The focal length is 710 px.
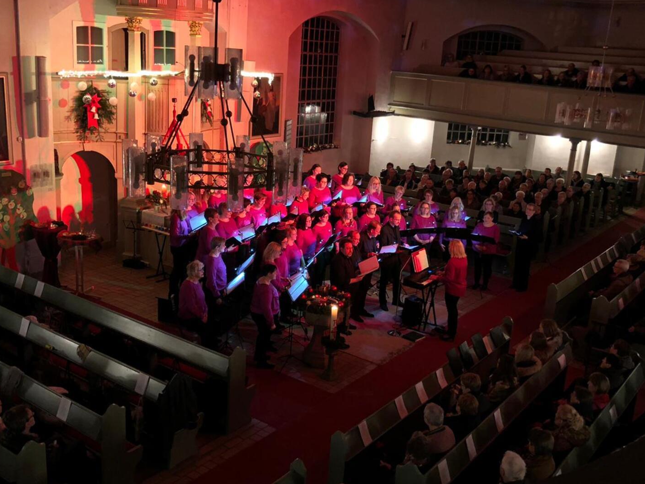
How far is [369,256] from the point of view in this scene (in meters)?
12.0

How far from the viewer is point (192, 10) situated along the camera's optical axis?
44.2ft

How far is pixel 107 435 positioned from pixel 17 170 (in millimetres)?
7266

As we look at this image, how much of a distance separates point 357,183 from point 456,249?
27.9 feet

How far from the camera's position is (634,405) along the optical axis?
838 centimetres

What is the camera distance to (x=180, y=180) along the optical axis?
23.8 feet

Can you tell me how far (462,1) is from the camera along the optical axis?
22215 mm

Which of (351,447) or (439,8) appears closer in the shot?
(351,447)

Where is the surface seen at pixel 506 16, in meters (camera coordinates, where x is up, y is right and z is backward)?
(7.27, 5.92, -22.98)

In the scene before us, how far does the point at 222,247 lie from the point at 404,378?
3.18 metres

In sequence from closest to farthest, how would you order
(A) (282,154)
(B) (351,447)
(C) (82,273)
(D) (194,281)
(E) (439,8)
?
(B) (351,447) < (A) (282,154) < (D) (194,281) < (C) (82,273) < (E) (439,8)

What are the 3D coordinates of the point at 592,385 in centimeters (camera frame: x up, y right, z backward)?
(-147, 276, -729)

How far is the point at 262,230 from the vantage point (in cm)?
1279

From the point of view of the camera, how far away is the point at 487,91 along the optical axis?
1985 cm

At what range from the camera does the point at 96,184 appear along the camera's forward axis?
15.1 metres

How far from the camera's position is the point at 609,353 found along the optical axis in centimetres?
815

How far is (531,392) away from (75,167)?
415 inches

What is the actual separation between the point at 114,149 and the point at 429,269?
7.10 meters

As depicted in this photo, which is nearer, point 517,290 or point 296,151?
point 296,151

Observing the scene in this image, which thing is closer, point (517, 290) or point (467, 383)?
point (467, 383)

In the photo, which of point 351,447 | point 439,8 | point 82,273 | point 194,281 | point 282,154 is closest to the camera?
point 351,447

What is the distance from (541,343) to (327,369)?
2973 millimetres

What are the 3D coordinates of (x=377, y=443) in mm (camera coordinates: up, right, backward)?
(-1979, 543, -6984)
